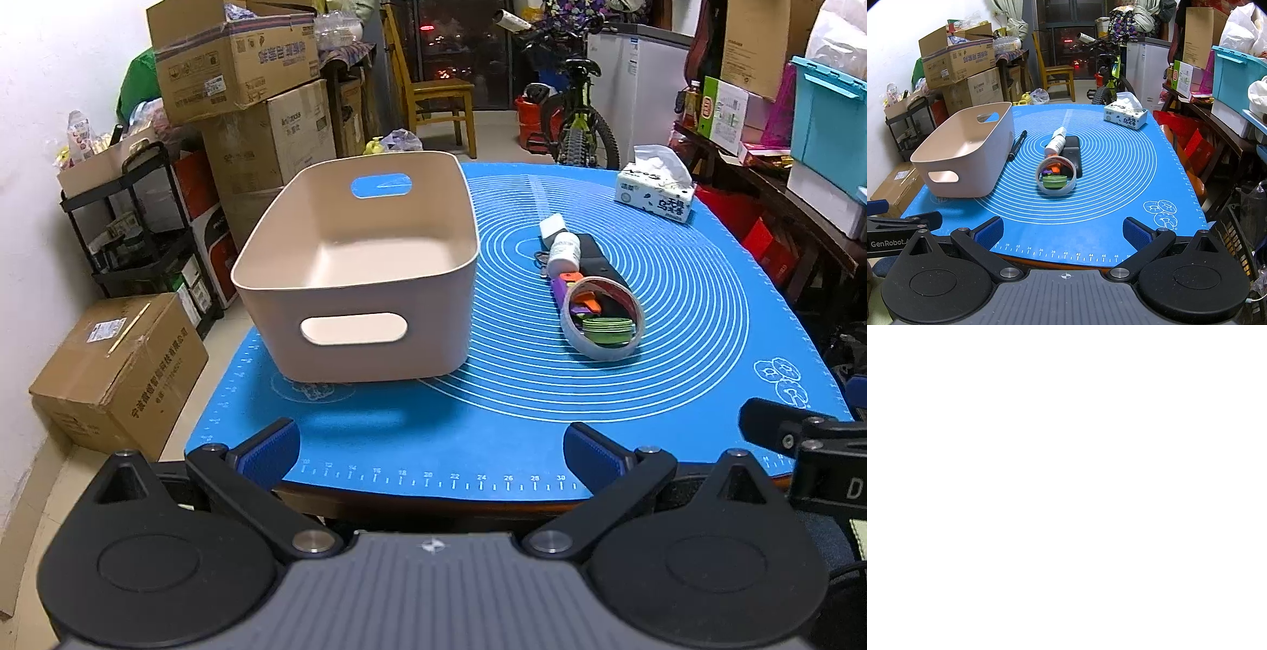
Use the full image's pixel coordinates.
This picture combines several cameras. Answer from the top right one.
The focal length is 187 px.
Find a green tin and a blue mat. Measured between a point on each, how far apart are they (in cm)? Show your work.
Green tin: at (1054, 180), depth ≈ 36.4 cm
Blue mat: at (1117, 180), depth ≈ 39.7 cm
Offset across the image ≈ 13.3 cm
Depth offset = 39.7 − 36.4 = 3.3 cm
Distance = √(offset across the image² + depth offset²) = √(13.3² + 3.3²) = 13.7 cm
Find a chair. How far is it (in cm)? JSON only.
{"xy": [1057, 72], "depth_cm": 193.9}
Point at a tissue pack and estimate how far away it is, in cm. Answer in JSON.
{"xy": [1126, 116], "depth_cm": 57.1}
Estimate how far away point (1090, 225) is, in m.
0.313
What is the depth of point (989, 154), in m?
0.346
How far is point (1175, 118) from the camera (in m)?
1.039
